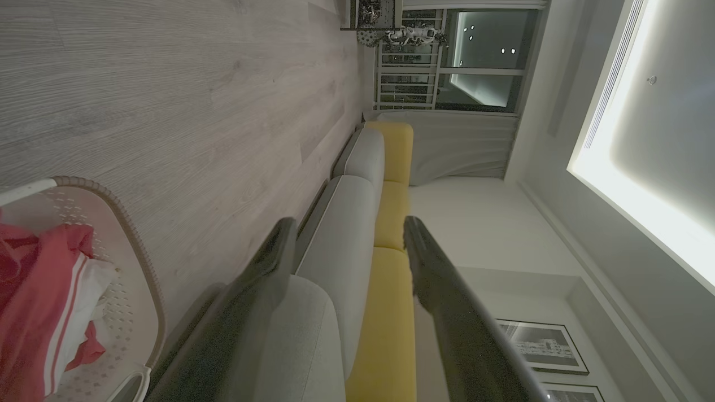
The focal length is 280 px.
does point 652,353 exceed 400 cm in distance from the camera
No.
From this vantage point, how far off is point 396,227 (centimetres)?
234.6 cm.
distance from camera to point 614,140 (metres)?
2.694 m.
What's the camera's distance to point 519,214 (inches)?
129.0 in.
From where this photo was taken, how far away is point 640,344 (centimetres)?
192.6 cm.
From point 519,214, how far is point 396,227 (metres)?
1.857 m.
